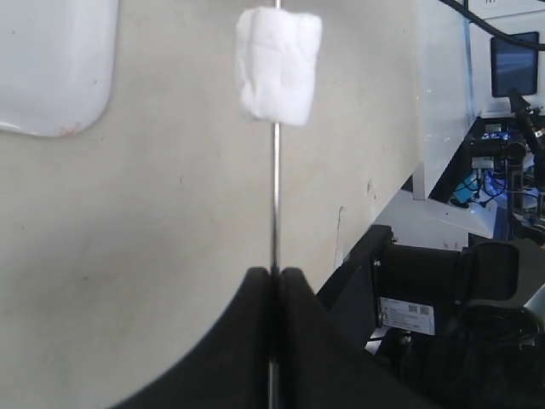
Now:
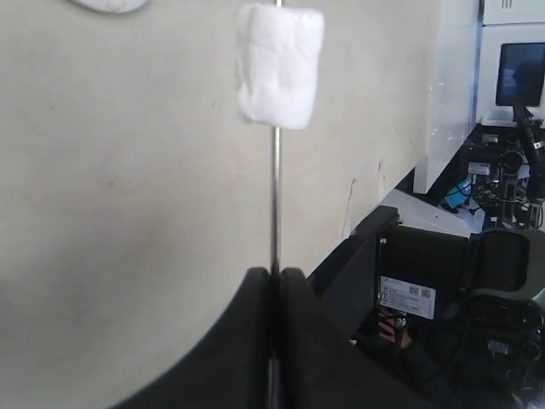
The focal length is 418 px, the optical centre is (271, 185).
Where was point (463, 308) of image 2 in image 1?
[462, 323]
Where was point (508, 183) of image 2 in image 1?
[514, 174]
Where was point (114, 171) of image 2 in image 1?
[87, 268]
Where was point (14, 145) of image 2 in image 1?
out of view
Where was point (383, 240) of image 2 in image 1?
[377, 263]
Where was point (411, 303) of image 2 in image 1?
[412, 321]
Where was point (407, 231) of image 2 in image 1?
[401, 250]
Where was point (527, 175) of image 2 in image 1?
[532, 164]
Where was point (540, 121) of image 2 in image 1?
[538, 109]
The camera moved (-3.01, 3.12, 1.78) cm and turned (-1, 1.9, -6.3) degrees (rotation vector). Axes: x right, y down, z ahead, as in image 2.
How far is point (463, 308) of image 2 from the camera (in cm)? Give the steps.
In image 1: (462, 323)
Lens distortion: small
With the camera's turn undone = (462, 323) rotated by (1, -1.9, 6.3) degrees = (429, 332)
Disparity in x = 429 - 463 = -34 px
Pixels from centre = 429 - 271 = 158 px
Depth = (focal length * move right - pixels from centre * move ahead) / disparity = (418 * (-3.01) - 158 * 1.78) / (-34) = (-1258.18 - 281.24) / (-34) = -1539.42 / (-34) = 45.3 cm
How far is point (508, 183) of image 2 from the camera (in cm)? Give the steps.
In image 1: (514, 174)
Lens distortion: small
With the camera's turn undone = (514, 174) rotated by (1, -1.9, 6.3) degrees = (496, 192)
Disparity in x = 496 - 508 = -12 px
Pixels from centre = 496 - 271 = 225 px
Depth = (focal length * move right - pixels from centre * move ahead) / disparity = (418 * (-3.01) - 225 * 1.78) / (-12) = (-1258.18 - 400.5) / (-12) = -1658.68 / (-12) = 138.2 cm
